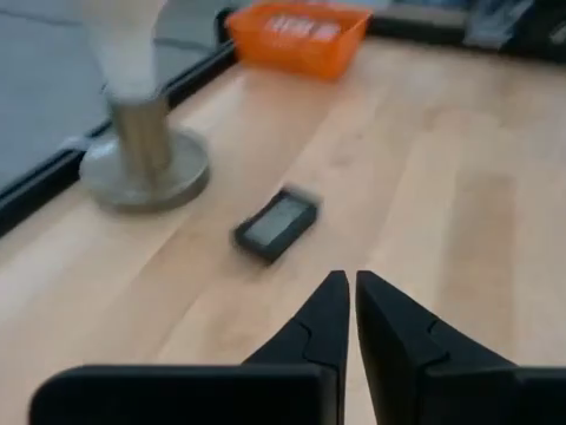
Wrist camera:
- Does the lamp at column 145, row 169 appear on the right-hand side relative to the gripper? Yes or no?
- No
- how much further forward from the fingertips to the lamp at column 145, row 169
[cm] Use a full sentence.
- Projected onto the approach axis, the distance from the fingertips to the lamp at column 145, row 169 comes to 19.1 centimetres.
